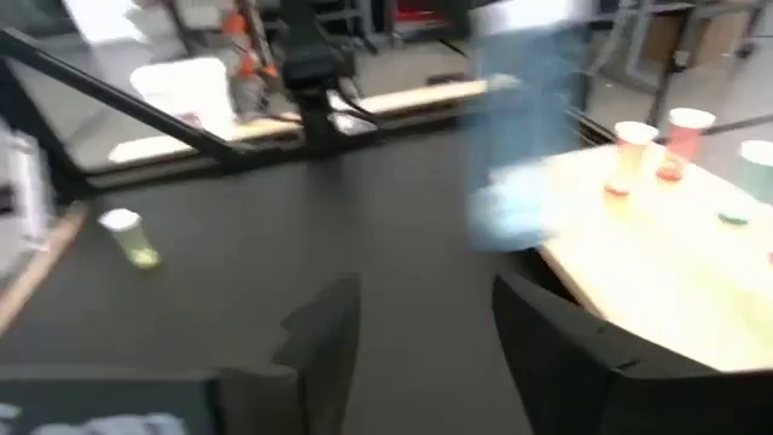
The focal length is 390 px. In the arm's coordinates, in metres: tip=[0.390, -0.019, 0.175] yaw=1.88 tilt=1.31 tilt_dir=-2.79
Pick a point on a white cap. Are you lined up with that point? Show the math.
White cap: at (118, 219)
Going straight down, the gripper lands: below the picture
Error right in the picture ≈ -0.305 m
Error up in the picture ≈ 0.241 m
Picture right, in the arm's axes = (cos(yaw), sin(yaw)) = (cos(1.88), sin(1.88)) = (-0.304, 0.953)
Picture up, in the arm's axes = (-sin(yaw), cos(yaw)) = (-0.953, -0.304)
Move = error right × picture right + error up × picture up = -0.305 × (-0.304, 0.953) + 0.241 × (-0.953, -0.304) = (-0.137, -0.364) m
New position = tip + move = (0.390, -0.019) + (-0.137, -0.364) = (0.253, -0.383) m
Distance to move = √((-0.137)² + (-0.364)²) = 0.389 m
Lined up (within 0.02 m)? 0.389 ≥ 0.02, so no
